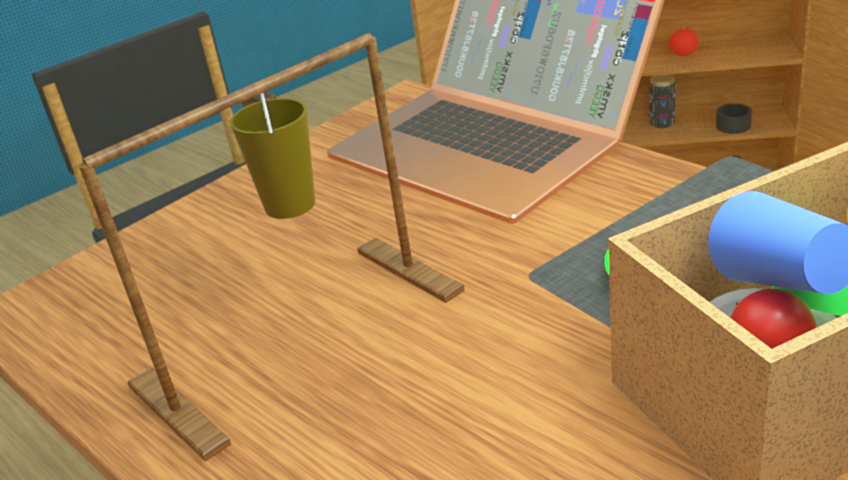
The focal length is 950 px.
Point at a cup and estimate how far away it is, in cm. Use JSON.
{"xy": [778, 245], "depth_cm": 76.9}
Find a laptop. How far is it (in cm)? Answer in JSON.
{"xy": [516, 102], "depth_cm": 142.6}
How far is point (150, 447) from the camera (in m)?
0.942
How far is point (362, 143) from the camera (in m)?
1.403
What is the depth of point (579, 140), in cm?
132.6
